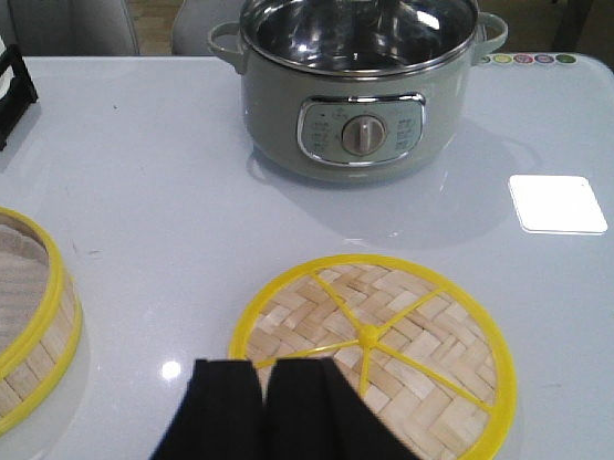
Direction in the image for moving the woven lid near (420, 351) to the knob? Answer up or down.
Up.

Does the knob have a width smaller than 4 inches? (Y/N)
Y.

